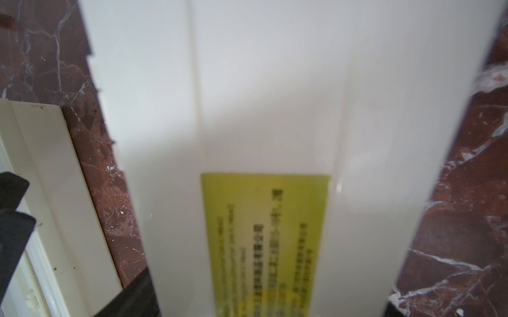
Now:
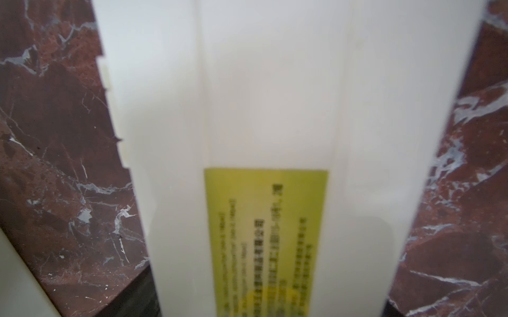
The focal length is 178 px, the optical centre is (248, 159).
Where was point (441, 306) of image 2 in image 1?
[442, 290]
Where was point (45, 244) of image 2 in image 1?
[113, 201]
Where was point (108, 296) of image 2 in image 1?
hidden
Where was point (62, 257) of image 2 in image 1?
[122, 212]
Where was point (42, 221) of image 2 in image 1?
[113, 183]
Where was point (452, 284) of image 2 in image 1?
[451, 265]
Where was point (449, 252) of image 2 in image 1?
[444, 231]
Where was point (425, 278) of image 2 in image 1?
[421, 256]
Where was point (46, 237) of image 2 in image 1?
[114, 195]
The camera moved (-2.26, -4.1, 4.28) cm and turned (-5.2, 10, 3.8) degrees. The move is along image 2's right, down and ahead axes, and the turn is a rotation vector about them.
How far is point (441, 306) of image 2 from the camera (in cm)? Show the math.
Same point in image 1: (442, 290)
Lens distortion: small, but non-square pixels can throw off triangulation
Depth ≈ 16.8 cm
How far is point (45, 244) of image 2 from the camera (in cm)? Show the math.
Same point in image 1: (113, 201)
Lens distortion: small, but non-square pixels can throw off triangulation
Depth ≈ 22.1 cm
